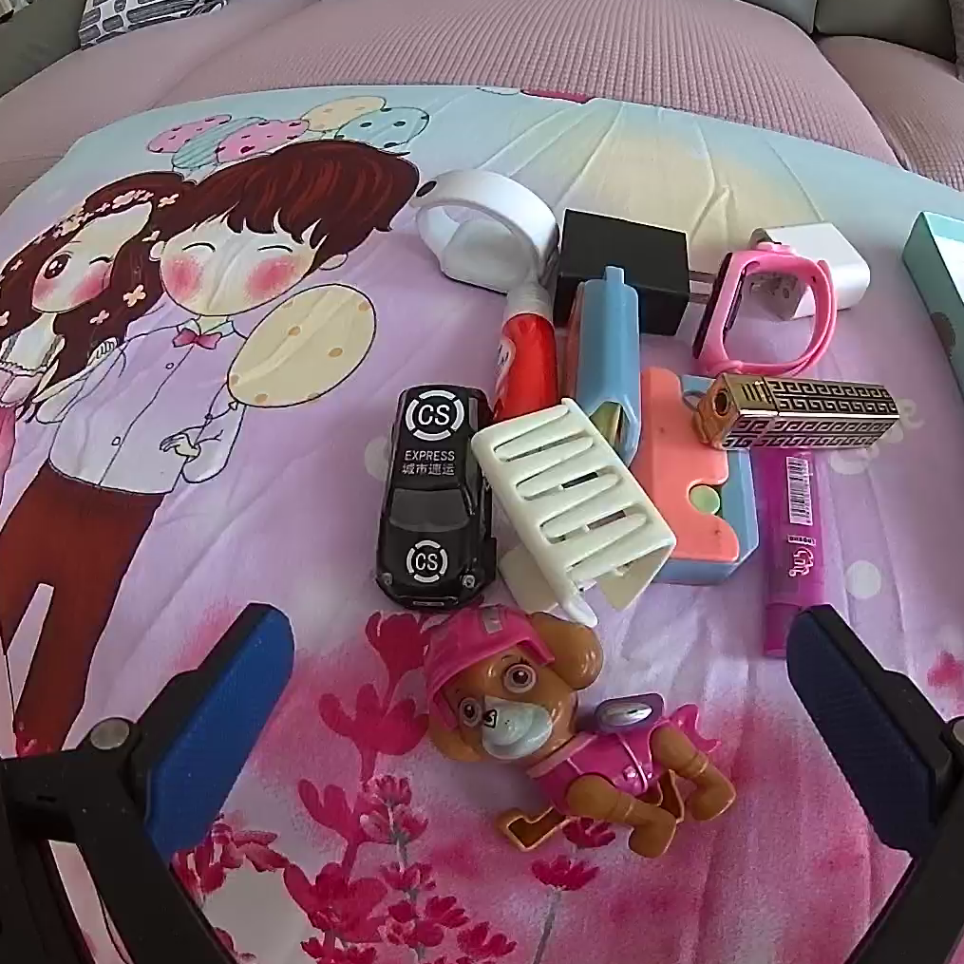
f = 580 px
<question>Camera distance of the black toy car (millimeters)? Tell me briefly.</question>
<answer>Roughly 159 millimeters from the viewpoint.</answer>
<question>For a two-finger grasp, how wide is the white soap rack (millimeters)? Tell me briefly.</question>
<answer>Best guess: 58 millimeters.</answer>
<question>whats closer to the camera the pink puppy toy or the gold patterned box @ (806, 411)
Answer in a sentence.</question>
<answer>It's the pink puppy toy.</answer>
<question>what's the real distance the blue-and-orange case @ (696, 493) to the pink watch @ (766, 307)
Give it in millimeters. Tell me briefly.</question>
<answer>114 millimeters or so.</answer>
<question>Between the purple tube @ (795, 538) and the black box @ (623, 255), how far is it (millimeters)? Tell me briefly.</question>
<answer>About 120 millimeters, straight-line.</answer>
<question>Camera distance of the purple tube @ (795, 538) (millimeters)? Tell me briefly.</question>
<answer>Estimated at 168 millimeters.</answer>
